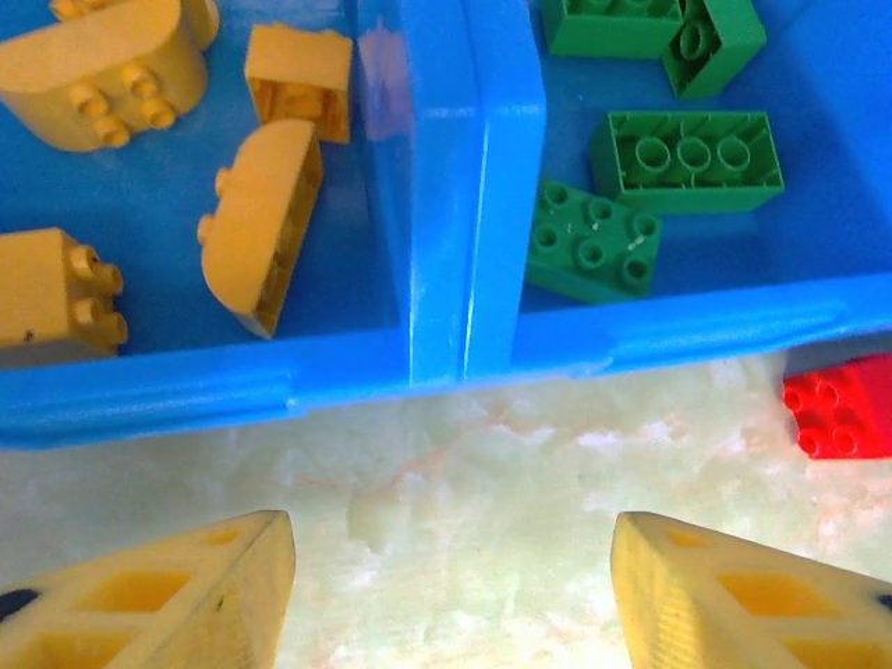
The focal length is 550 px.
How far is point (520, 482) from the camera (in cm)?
18.6
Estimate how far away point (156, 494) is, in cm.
16.9
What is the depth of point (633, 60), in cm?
22.7
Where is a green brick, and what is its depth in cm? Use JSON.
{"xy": [593, 28], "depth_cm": 20.6}
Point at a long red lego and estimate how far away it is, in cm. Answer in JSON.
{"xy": [841, 403], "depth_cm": 17.9}
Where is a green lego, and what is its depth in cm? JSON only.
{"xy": [658, 160], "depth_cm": 19.8}
